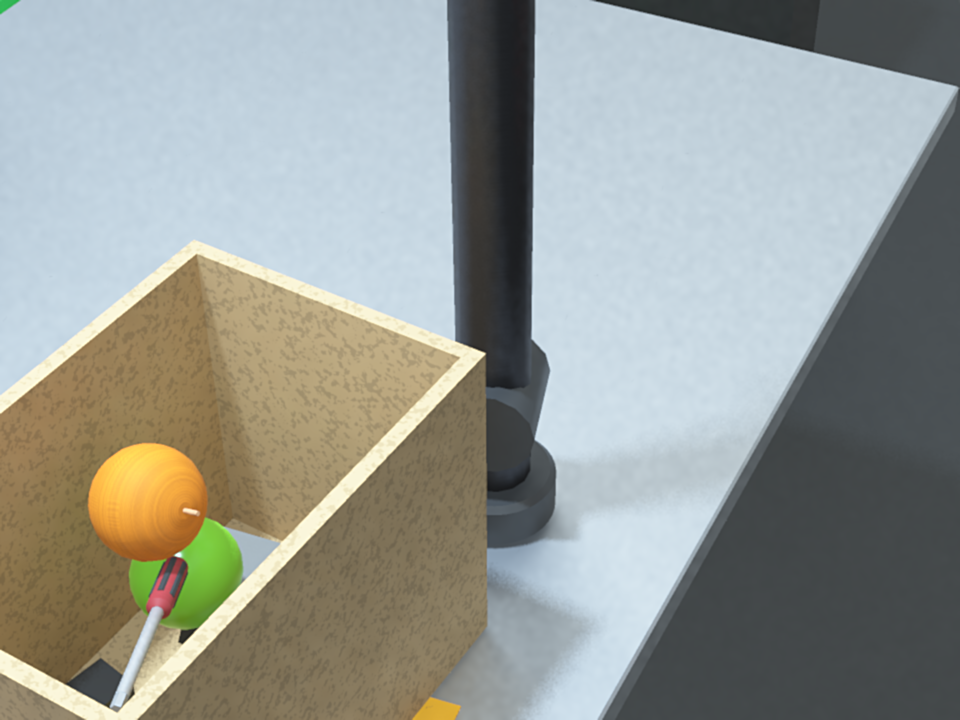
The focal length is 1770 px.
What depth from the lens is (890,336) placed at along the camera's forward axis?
8.633 feet

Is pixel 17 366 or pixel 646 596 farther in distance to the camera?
pixel 17 366

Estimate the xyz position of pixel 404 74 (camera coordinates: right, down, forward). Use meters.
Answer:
(-0.068, -0.258, 1.600)

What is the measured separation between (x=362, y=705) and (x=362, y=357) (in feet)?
0.632

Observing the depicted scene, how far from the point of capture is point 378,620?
3.123 ft

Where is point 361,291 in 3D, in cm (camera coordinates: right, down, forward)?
(-9.1, -5.2, 135.7)

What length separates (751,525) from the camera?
91.90 inches

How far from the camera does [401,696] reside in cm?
101.5

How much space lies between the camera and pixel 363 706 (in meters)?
0.973

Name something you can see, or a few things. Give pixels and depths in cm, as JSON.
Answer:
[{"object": "screwdriver", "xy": [157, 610], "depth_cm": 90.8}]

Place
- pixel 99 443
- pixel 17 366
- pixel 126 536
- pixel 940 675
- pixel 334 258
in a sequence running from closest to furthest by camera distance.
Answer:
pixel 126 536 → pixel 99 443 → pixel 17 366 → pixel 334 258 → pixel 940 675

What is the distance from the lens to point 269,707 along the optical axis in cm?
87.4

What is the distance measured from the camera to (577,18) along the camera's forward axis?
65.95 inches

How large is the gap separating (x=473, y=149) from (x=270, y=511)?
0.981ft

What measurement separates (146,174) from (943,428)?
138.3cm

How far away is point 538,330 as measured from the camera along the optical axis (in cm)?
131.9

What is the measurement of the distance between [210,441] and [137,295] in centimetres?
14.5

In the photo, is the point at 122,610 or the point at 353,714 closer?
the point at 353,714
